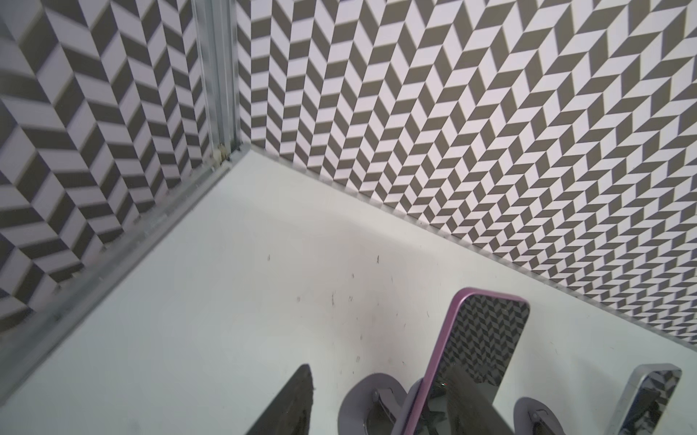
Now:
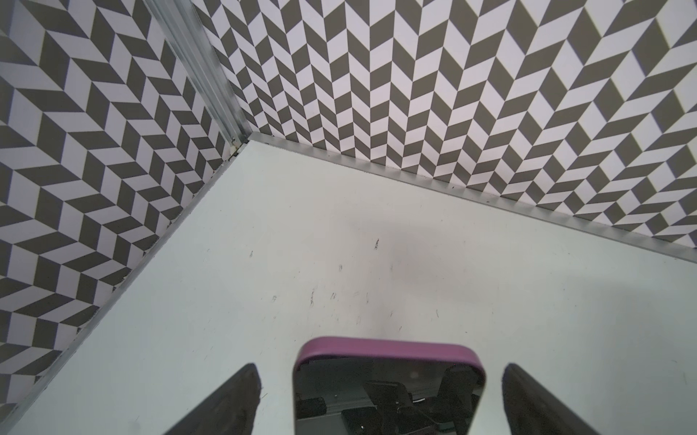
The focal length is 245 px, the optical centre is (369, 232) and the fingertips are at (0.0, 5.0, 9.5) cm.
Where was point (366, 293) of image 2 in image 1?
[376, 298]
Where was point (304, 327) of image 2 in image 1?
[328, 325]
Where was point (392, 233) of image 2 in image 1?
[388, 252]
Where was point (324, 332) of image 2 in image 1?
[347, 328]
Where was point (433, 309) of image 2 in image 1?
[425, 311]
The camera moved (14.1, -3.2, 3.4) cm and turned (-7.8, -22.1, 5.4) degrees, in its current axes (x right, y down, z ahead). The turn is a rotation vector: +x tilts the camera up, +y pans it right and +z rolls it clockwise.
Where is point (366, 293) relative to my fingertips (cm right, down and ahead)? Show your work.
Match in image 1: (376, 298)
Lens distortion: small
Corrected for the turn = (376, 298) rotated by (7.8, 22.1, -5.4) degrees = (480, 262)
Disparity in x = 480 - 366 = 114 px
Pixels from centre = 480 - 369 = 111 px
Depth = (focal length * move right - pixels from centre * move ahead) / disparity = (245 * 14.1 - 111 * 3.4) / 114 = (3454.5 - 377.4) / 114 = 3077.1 / 114 = 27.0 cm
Right of the camera ~ -0.4 cm
Down from the camera ~ 6.3 cm
Offset = (right, down, depth) - fingertips = (-0.4, 6.3, 27.0) - (0.0, 5.0, 9.5) = (-0.4, 1.3, 17.5) cm
Between the fingers? no
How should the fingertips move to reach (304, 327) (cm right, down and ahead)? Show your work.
Match in image 1: (328, 325)
Lens distortion: small
Corrected for the turn = (328, 325) rotated by (7.8, 22.1, -5.4) degrees = (431, 288)
Disparity in x = 431 - 304 = 127 px
Pixels from centre = 431 - 369 = 62 px
Depth = (focal length * move right - pixels from centre * move ahead) / disparity = (245 * 14.1 - 62 * 3.4) / 127 = (3454.5 - 210.8) / 127 = 3243.7 / 127 = 25.5 cm
Right of the camera ~ -6.9 cm
Down from the camera ~ 9.3 cm
Offset = (right, down, depth) - fingertips = (-6.9, 9.3, 25.5) - (0.0, 5.0, 9.5) = (-6.9, 4.3, 16.0) cm
Between the fingers? no
